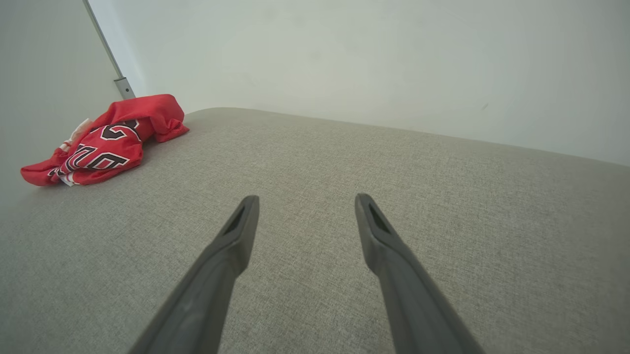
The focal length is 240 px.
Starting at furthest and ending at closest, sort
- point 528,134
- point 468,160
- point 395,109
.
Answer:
point 395,109
point 528,134
point 468,160

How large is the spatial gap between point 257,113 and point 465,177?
0.407 metres

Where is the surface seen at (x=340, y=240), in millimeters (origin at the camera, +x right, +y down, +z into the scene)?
(19, 34, 194)

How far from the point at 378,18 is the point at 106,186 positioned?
50.9cm

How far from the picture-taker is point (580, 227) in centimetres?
17.7

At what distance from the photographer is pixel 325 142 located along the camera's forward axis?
0.332 meters

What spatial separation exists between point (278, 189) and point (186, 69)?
735 mm

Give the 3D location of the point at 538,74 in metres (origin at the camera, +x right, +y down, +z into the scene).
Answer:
(0.343, -0.189, 0.359)

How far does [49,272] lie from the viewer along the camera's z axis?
0.706 feet

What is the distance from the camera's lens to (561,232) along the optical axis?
17.6cm

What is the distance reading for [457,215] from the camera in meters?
0.201

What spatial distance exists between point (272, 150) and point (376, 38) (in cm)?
31.7

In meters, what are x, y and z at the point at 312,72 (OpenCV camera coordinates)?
(-0.009, -0.283, 0.548)

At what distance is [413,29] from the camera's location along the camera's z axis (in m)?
0.413

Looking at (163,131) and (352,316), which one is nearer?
(352,316)

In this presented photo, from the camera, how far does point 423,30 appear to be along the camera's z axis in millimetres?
407

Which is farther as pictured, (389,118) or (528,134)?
(389,118)

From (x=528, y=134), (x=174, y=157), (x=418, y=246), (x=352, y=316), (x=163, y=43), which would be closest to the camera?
(x=352, y=316)

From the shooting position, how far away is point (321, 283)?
168mm

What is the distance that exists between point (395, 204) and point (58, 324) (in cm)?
28.7

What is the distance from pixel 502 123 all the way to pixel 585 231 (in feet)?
1.026

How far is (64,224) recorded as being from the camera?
0.857 feet

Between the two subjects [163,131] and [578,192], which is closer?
[578,192]
